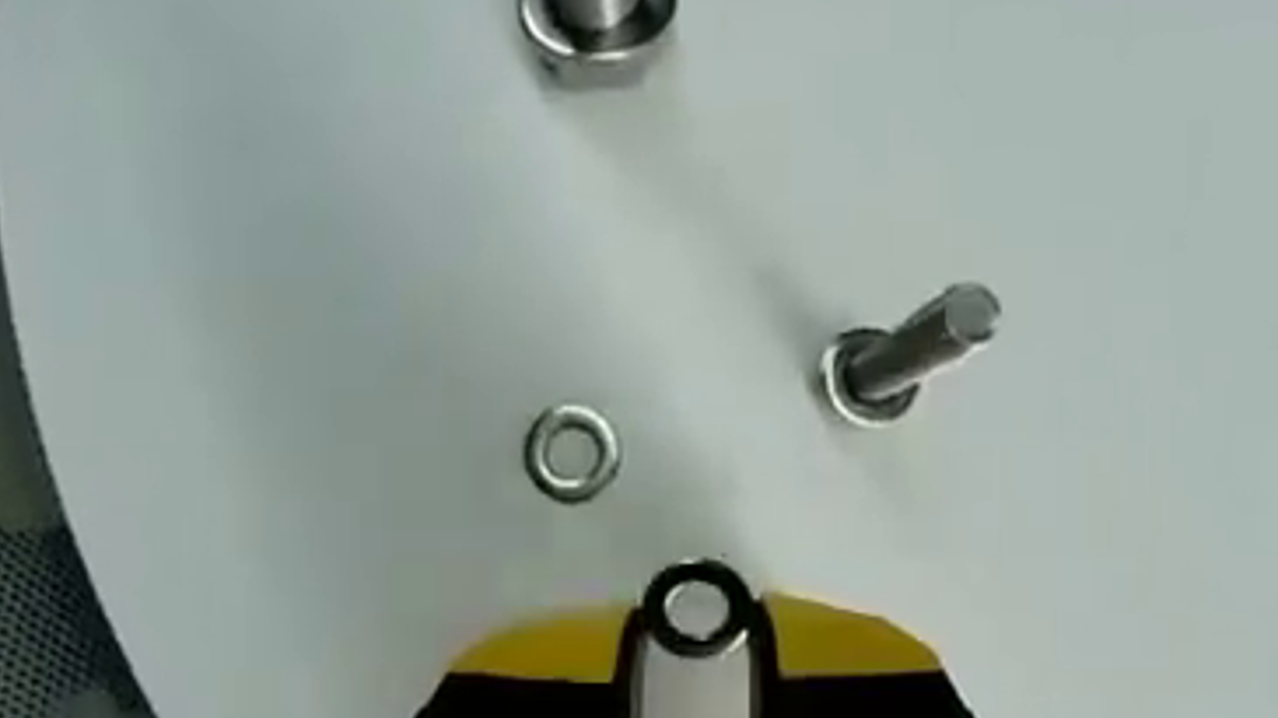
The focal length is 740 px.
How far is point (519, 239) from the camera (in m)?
0.162
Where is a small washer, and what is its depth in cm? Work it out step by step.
Location: (565, 418)
Edge pixels: (537, 418), (604, 485)
Apparent span = √((604 - 537)² + (485 - 418)²) = 95 px
Physical span ≈ 2.0 cm
Distance from the camera = focal length × physical span / apparent span = 740 × 2.0 / 95 = 15.6 cm
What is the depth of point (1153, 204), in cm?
16.7
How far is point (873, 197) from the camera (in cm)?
16.6
